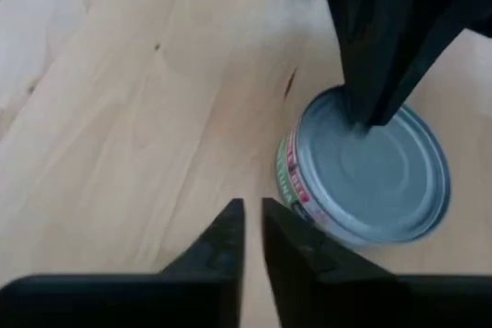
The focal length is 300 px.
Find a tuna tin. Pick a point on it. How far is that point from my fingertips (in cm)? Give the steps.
Where the fingertips would meet: pixel (249, 218), depth ≈ 10.9 cm
Tuna tin: pixel (363, 180), depth ≈ 14.8 cm
Ahead = object depth - fingertip depth = 14.8 - 10.9 = 3.9 cm
Right of the fingertips ≈ 6.0 cm
Down from the fingertips ≈ -1.2 cm
Straight-line distance = sqrt(ahead^2 + right^2 + down^2) = sqrt(3.9^2 + 6.0^2 + (-1.2)^2) = 7.3 cm
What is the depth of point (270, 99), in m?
0.192
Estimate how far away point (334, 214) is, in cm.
13.9
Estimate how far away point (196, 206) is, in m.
0.159
